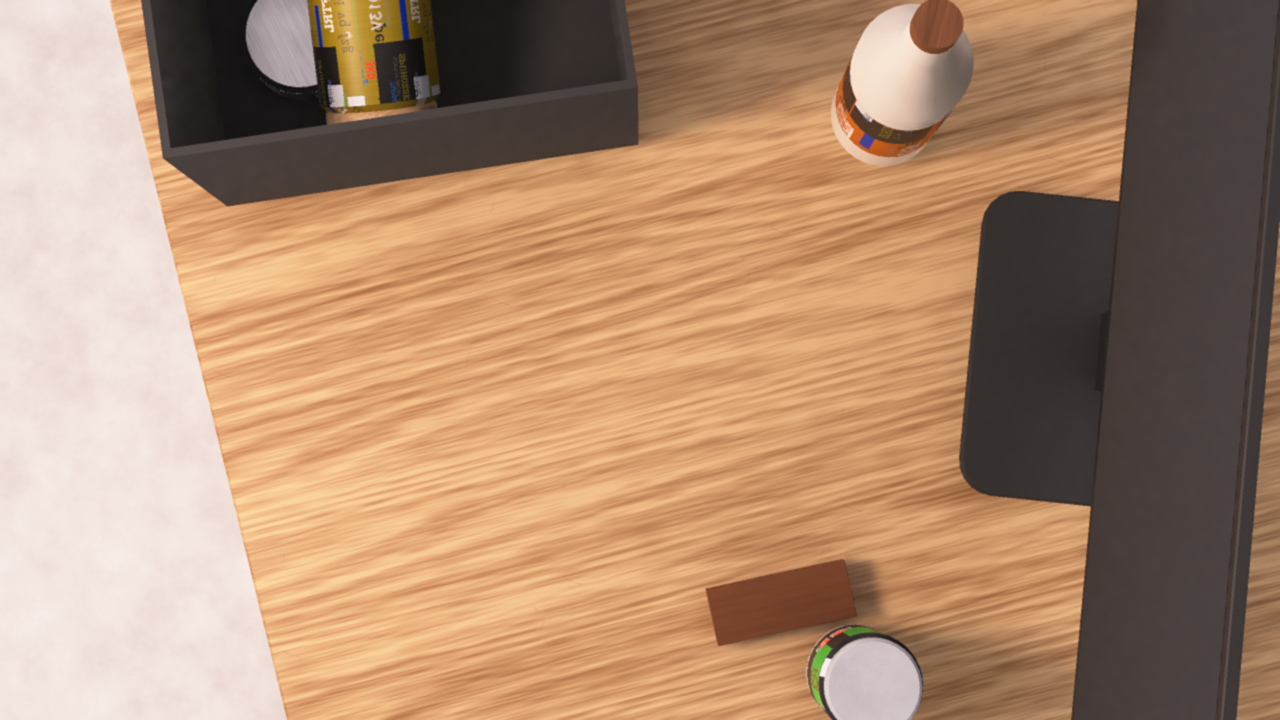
Compute the depth of the block @ column 781, row 602 in camera coordinates. (Unit: feet)

5.2 ft.

Tell me the distance between the camera and the bottle @ column 902, row 82. (Unit: feet)

4.6 ft.

Is the surface at column 149, row 696 in front of the jar @ column 373, row 57, as seen from the camera?

No.

In terms of distance to the camera, which is greater: the monitor @ column 1145, row 361 or the surface at column 771, row 41?

The surface at column 771, row 41.

Could you figure out which of the surface at column 1151, row 534 and the surface at column 885, row 488 is farther away?

The surface at column 885, row 488.

From where this photo was taken, how far away is the surface at column 782, row 584? (Unit: feet)

5.2 ft.

How far into the scene is the surface at column 389, row 34, counting from the camera? (Unit: feet)

5.0 ft.

